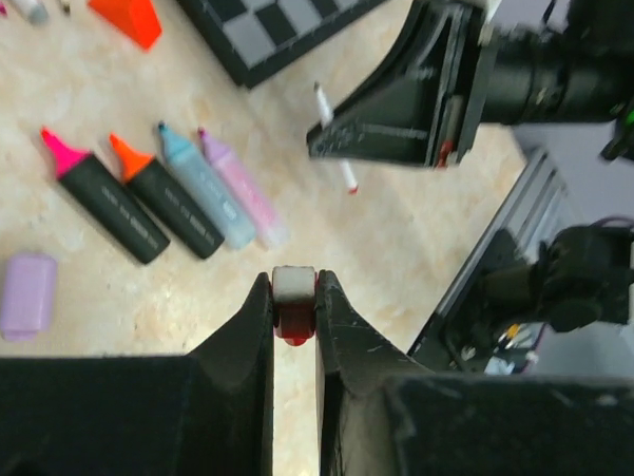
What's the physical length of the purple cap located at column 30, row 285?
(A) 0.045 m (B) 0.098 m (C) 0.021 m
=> A
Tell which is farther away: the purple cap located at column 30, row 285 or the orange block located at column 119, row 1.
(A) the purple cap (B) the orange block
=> B
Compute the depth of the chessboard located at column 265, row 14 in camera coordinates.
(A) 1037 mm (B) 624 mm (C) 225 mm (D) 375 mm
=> D
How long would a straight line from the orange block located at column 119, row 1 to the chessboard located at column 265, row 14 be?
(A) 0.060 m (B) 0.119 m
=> B
